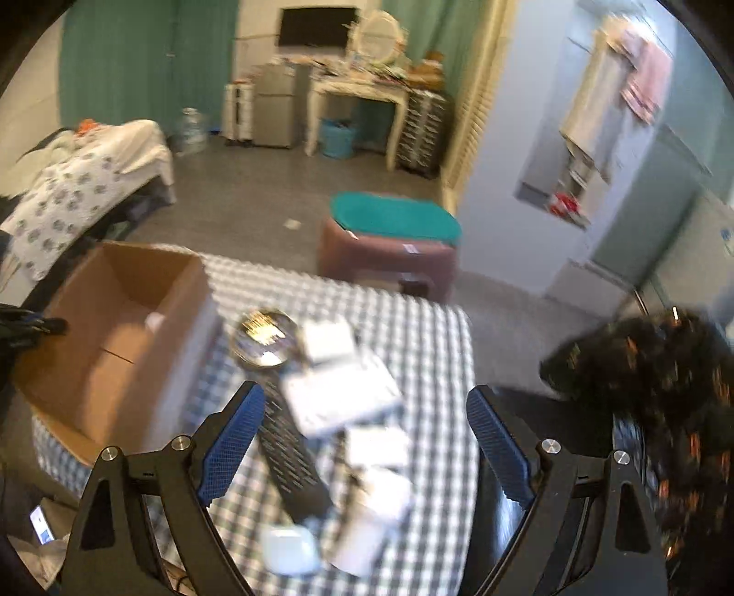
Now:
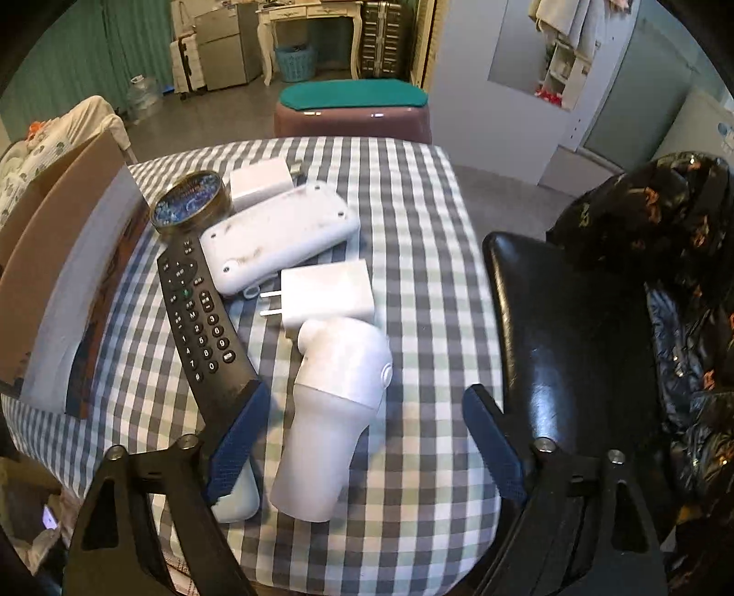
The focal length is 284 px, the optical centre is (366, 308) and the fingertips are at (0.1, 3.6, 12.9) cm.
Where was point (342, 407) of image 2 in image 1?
[380, 517]
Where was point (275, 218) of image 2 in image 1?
[345, 386]
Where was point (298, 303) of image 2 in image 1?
[360, 455]
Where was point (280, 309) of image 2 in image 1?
[343, 451]
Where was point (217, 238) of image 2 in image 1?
[301, 393]
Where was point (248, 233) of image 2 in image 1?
[326, 395]
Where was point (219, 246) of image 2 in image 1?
[303, 401]
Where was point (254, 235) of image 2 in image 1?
[331, 399]
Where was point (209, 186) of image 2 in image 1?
[284, 330]
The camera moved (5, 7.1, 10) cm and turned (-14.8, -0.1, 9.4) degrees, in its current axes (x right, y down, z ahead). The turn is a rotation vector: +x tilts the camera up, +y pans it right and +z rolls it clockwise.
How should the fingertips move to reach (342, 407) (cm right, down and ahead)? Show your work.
Match in image 1: (380, 517)
Lens distortion: too large to triangulate
Depth ≈ 11.5 cm
Right of the camera ≈ -1.0 cm
Down from the camera ≈ 4.2 cm
Offset = (right, down, depth) - fingertips = (-1.0, 4.2, 11.5) - (0.1, 3.6, 12.9) = (-1.1, 0.6, -1.4) cm
Would closing now pinch that exact spot? yes
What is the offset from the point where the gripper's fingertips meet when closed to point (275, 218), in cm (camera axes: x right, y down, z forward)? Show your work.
Match in image 1: (345, 386)
Lens distortion: too large to triangulate
Depth ≈ 18.4 cm
Right of the camera ≈ -6.4 cm
Down from the camera ≈ -6.3 cm
Offset = (right, down, depth) - fingertips = (-6.4, -6.3, 18.4) - (0.1, 3.6, 12.9) = (-6.5, -9.9, 5.5) cm
Would closing now pinch that exact spot? no
